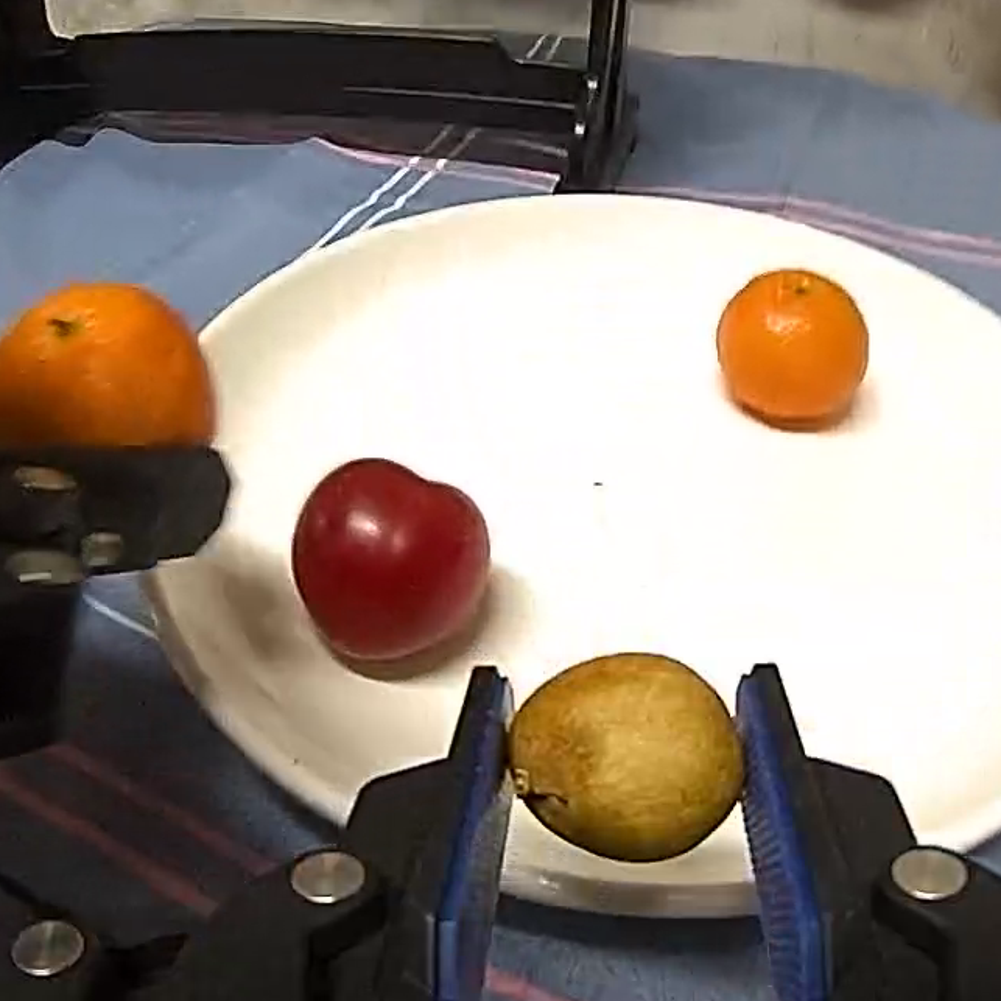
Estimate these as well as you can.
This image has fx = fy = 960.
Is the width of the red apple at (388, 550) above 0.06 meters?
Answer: no
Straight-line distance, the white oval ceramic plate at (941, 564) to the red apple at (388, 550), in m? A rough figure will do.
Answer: roughly 0.14 meters
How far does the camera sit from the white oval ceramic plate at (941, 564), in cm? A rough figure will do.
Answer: 24 centimeters.
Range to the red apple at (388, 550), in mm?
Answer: That's 184 millimeters.
